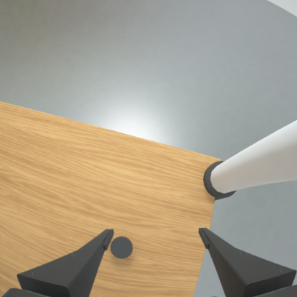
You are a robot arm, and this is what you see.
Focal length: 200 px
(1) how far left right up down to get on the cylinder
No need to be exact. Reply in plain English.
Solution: 7 cm left and 16 cm down in the end effector's frame.
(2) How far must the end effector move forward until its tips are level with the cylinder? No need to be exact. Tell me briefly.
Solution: 23 cm in the pointing direction.
